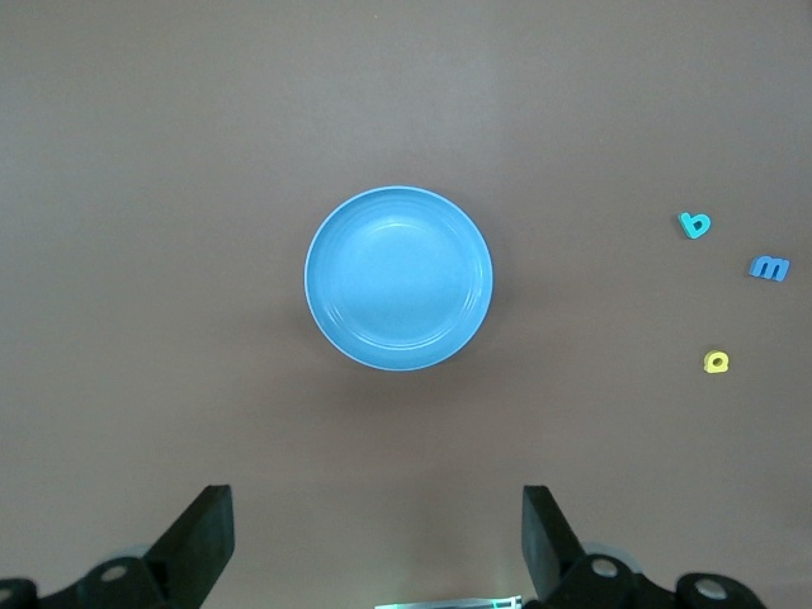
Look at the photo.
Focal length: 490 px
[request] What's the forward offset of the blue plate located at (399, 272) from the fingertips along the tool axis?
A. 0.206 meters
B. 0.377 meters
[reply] B
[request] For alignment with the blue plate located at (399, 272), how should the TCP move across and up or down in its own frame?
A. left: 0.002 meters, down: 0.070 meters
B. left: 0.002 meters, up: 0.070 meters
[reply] B
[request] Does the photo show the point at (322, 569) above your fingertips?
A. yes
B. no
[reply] B
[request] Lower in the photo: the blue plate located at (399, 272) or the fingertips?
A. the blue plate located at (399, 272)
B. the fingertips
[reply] B
